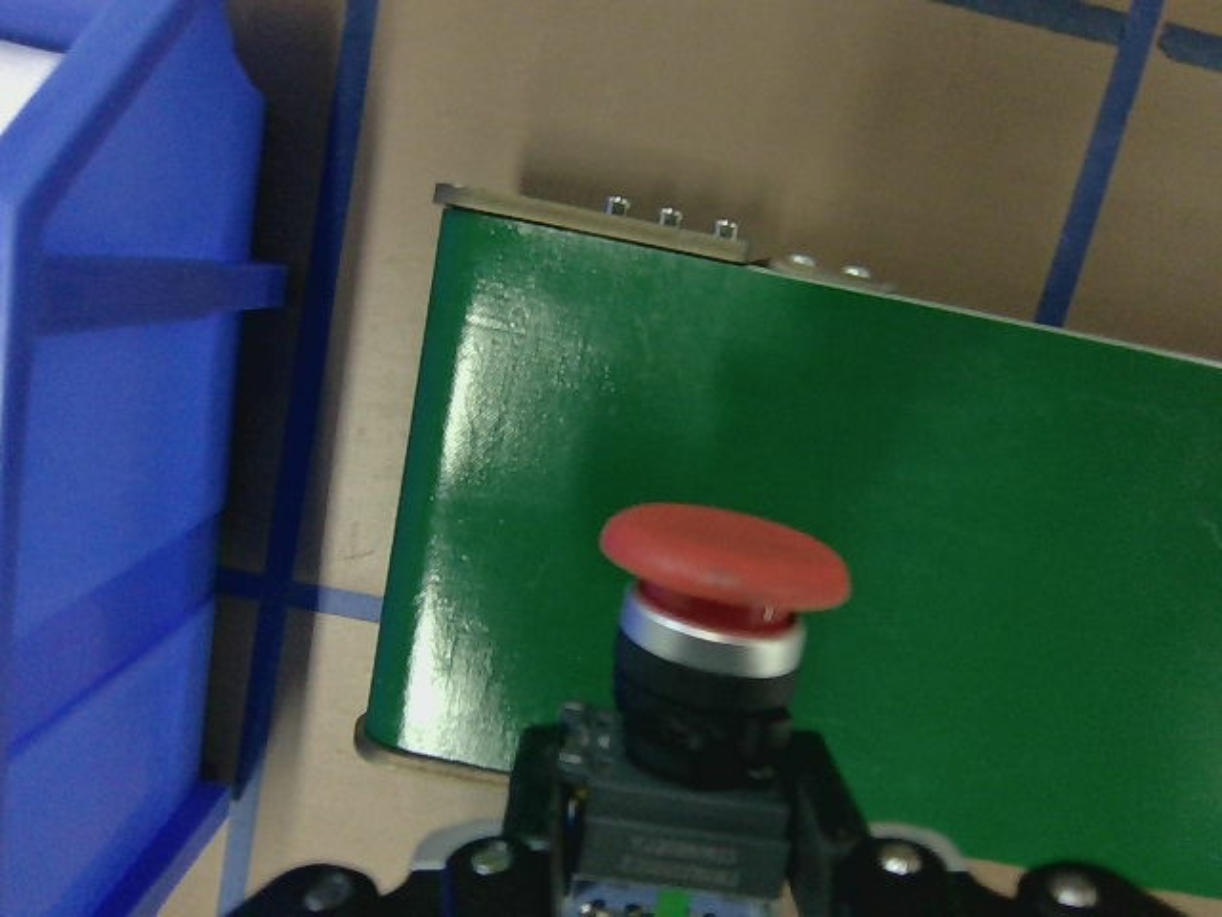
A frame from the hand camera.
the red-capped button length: 4.3 centimeters
